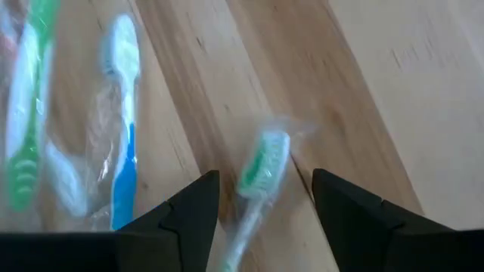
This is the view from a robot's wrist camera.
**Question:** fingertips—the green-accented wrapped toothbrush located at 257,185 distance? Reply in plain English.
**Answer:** Around 0.3 inches, I'd say.

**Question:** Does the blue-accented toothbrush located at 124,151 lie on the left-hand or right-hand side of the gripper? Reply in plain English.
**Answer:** Left, that's it.

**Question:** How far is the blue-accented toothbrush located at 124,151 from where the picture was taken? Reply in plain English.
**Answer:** I'd say 4.8 inches.

